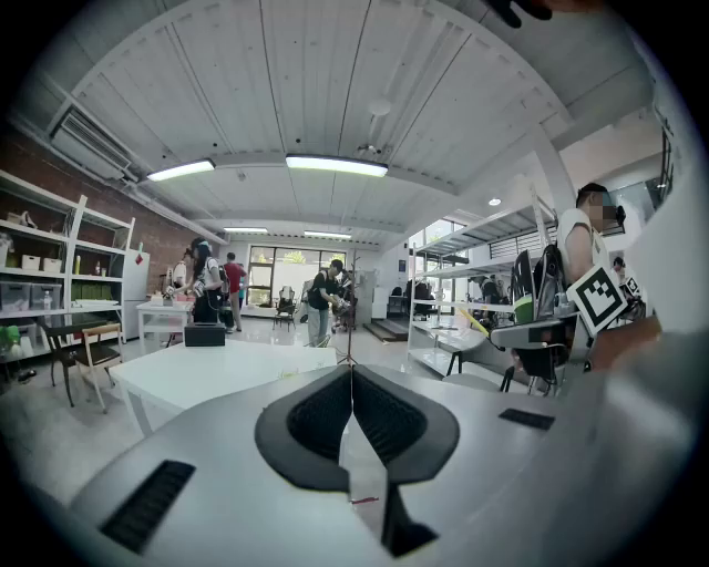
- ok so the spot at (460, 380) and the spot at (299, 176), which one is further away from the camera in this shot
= spot at (299, 176)
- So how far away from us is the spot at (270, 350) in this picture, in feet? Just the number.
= 2.5
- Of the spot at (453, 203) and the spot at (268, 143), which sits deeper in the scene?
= spot at (453, 203)
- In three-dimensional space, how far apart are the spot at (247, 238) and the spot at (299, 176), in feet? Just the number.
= 11.4
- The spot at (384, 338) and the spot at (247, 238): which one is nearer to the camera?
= spot at (384, 338)
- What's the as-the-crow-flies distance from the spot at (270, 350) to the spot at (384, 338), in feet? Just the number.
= 10.8
